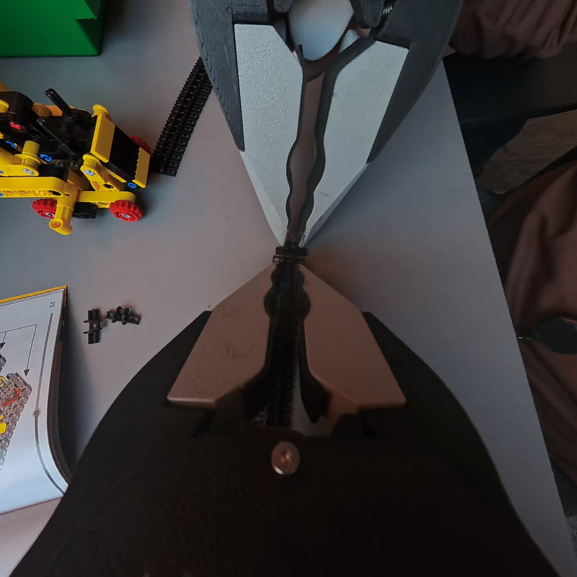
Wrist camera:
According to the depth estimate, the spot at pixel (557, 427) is 22.4 cm from the camera.
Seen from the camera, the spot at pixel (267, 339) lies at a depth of 8.3 cm.
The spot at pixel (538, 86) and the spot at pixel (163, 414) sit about 42.6 cm from each other.
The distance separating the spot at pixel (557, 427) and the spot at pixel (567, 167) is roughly 25.0 cm.
